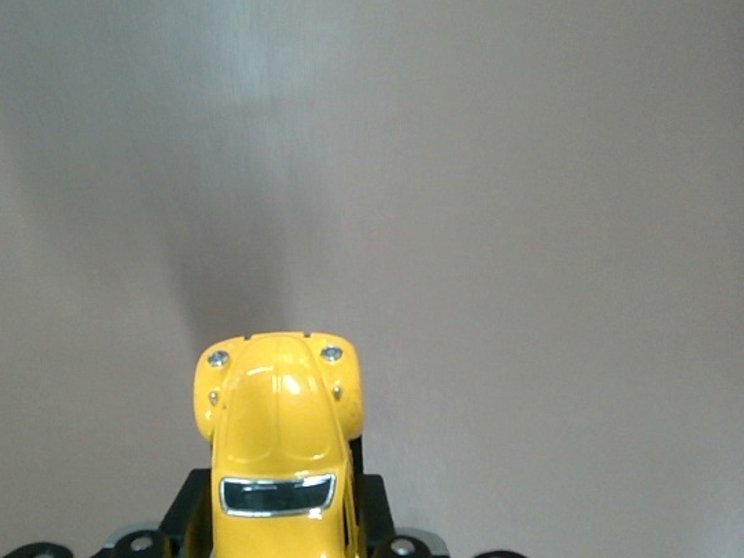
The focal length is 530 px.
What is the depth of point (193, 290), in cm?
26.7
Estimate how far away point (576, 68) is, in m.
0.27
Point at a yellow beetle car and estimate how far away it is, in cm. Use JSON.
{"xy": [277, 396], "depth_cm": 14.3}
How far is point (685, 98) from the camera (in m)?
0.28
